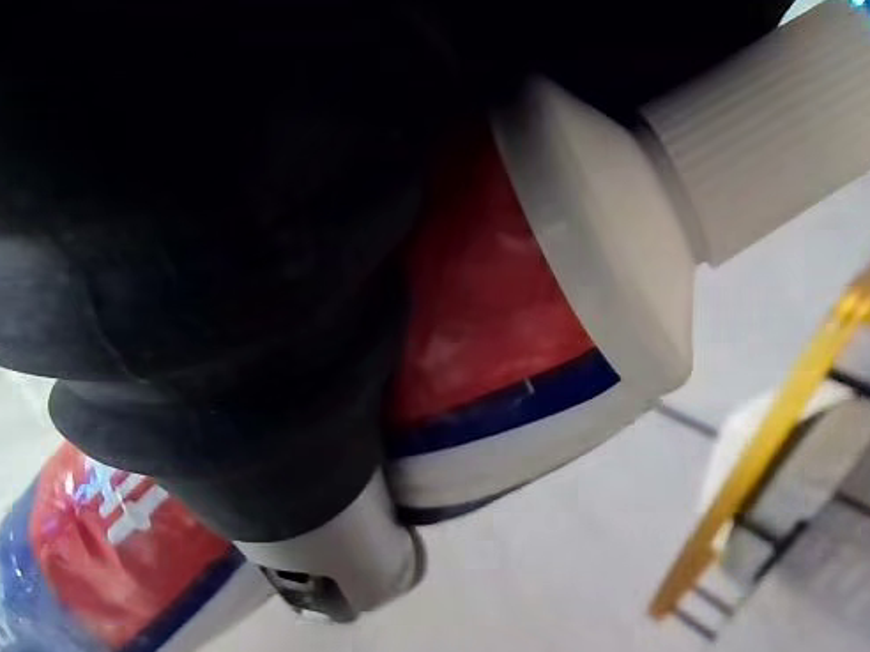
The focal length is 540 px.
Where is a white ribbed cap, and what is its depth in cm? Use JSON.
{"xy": [801, 113], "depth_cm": 6.8}
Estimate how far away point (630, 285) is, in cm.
6.7
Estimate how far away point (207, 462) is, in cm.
6.5
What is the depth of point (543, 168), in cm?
6.4
